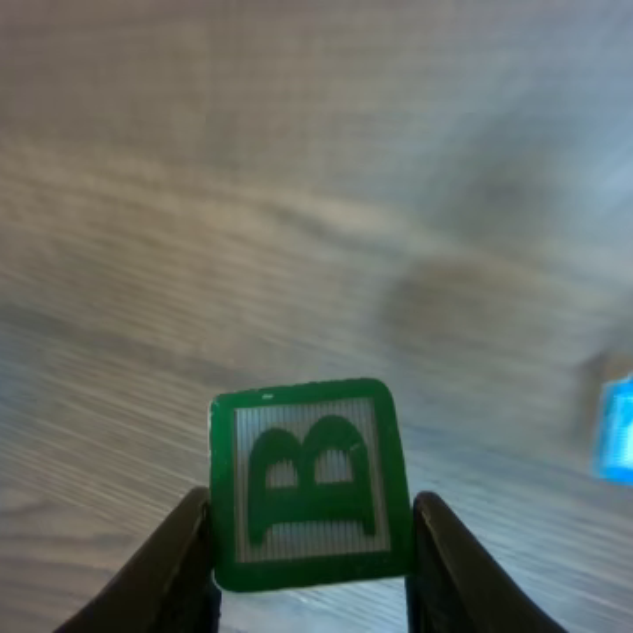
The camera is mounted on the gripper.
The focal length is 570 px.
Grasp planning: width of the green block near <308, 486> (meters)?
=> Approx. 0.029m.
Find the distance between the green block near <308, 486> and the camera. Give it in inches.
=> Approx. 3.4in.
